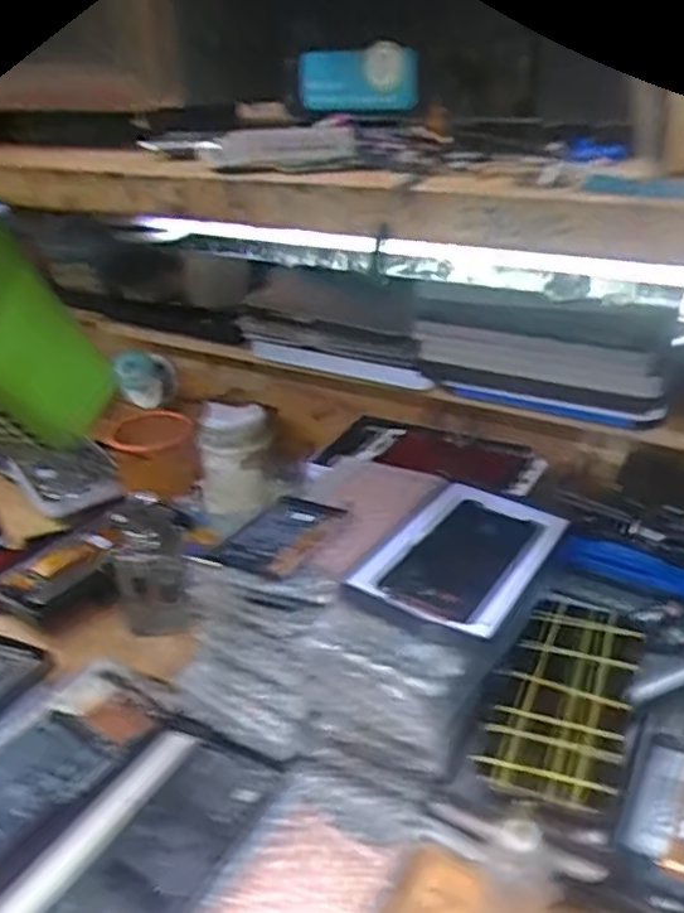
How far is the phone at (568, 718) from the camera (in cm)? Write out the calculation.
Opposite edges: (585, 604), (538, 802)
True span across the line of sight ≈ 12.8 cm
Apparent span = √((585 − 538)² + (802 − 604)²) = 204 px
Focal length ≈ 740 px
Distance from the camera = focal length × true span / apparent span = 740 × 12.8 / 204 = 46.4 cm
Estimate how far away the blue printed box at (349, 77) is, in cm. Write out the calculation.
Opposite edges: (296, 78), (418, 77)
True span across the line of sight ≈ 5.7 cm
Apparent span = √((418 − 296)² + (78 − 77)²) = 122 px
Distance from the camera = focal length × true span / apparent span = 740 × 5.7 / 122 = 34.6 cm
